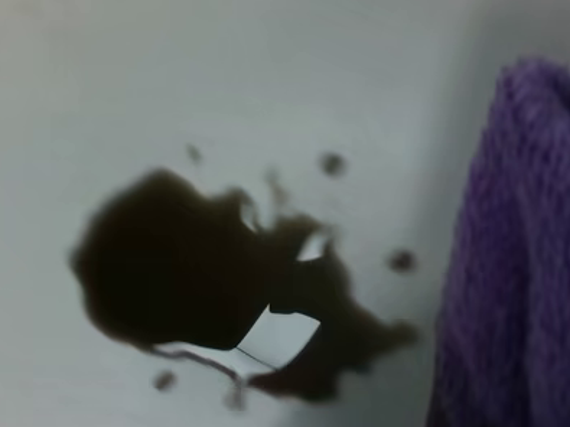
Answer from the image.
I'd like the distance from the camera to pixel <292, 94>.
166mm
What's the depth to pixel <237, 341>?
175mm
Estimate the real-world distance between pixel <100, 231> and pixel <237, 341>.
35mm
Tell me the distance between pixel <233, 20> and pixel <292, 94>.
17mm
How far is pixel <233, 20> from me, looking through this camera?
165mm
